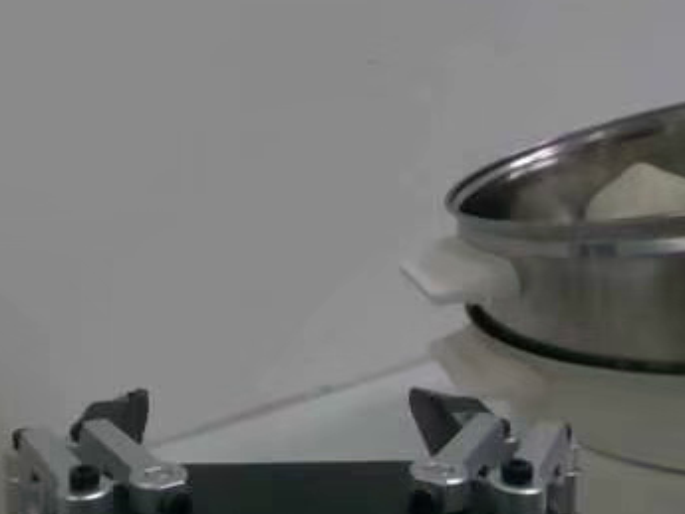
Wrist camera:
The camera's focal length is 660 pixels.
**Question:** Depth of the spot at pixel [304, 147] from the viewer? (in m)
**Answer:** Approx. 0.667 m.

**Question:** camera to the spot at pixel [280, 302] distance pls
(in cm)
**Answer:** Approx. 69.1 cm.

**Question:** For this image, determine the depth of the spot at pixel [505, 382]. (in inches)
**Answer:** Approx. 14.4 in.

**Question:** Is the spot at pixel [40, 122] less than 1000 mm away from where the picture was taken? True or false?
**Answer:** True.

